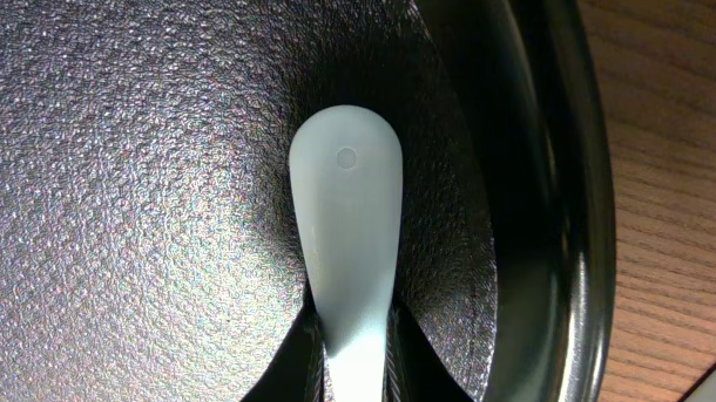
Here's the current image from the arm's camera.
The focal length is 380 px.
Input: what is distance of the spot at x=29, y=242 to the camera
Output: 3.5 inches
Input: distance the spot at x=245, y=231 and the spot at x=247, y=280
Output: 0.5 inches
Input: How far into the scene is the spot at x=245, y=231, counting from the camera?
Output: 3.4 inches
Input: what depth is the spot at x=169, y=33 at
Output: 2.7 inches
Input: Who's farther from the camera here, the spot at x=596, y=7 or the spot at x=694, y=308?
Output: the spot at x=694, y=308
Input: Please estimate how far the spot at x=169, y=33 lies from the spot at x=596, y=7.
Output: 3.1 inches
